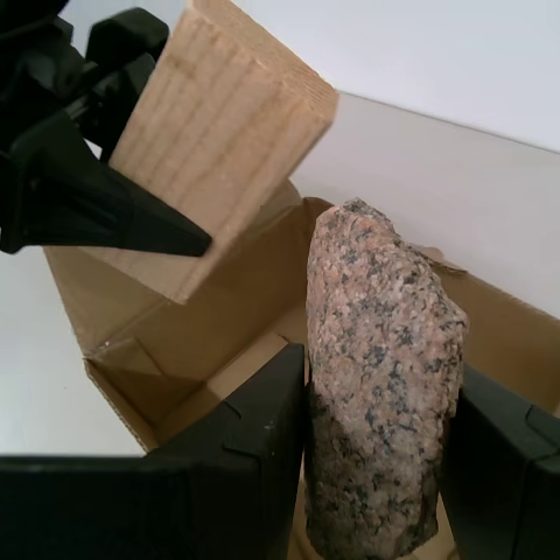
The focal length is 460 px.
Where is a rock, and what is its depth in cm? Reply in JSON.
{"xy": [387, 333], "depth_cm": 7.6}
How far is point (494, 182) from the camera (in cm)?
50.6
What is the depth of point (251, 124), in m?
0.15
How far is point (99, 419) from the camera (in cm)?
36.8
